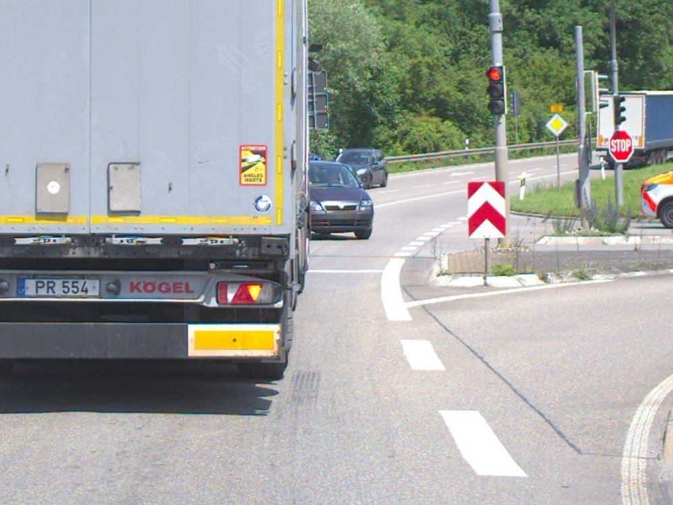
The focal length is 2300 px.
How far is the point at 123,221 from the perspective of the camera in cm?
1400

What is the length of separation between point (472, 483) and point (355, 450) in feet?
4.68

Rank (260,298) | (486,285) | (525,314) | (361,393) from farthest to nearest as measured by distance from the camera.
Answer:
(486,285) → (525,314) → (361,393) → (260,298)

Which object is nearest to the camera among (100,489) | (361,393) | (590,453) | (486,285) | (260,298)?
(100,489)

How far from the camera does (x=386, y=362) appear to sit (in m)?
18.4

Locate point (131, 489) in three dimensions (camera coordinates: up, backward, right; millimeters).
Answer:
(-1150, -11206, -1000)

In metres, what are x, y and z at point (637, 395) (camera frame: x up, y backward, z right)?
(-0.99, -16.26, 2.11)

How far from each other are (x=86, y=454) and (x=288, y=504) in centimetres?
191

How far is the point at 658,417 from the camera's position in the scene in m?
14.8

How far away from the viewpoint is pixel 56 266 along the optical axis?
16.6 meters

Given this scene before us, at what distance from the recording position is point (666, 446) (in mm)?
13350

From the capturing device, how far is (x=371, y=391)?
16.3 metres

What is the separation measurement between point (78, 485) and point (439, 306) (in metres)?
15.2

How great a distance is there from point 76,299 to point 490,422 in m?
2.69

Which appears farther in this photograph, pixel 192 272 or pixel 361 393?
pixel 192 272

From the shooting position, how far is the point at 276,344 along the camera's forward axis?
14.1 meters

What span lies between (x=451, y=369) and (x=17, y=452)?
237 inches

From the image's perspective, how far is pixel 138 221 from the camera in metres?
14.0

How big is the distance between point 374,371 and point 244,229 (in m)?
4.06

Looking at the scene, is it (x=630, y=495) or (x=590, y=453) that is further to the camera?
(x=590, y=453)

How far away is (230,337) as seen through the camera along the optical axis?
1412 cm

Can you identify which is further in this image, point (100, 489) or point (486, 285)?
point (486, 285)

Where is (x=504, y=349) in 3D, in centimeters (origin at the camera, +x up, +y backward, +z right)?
(-84, -2019, 146)
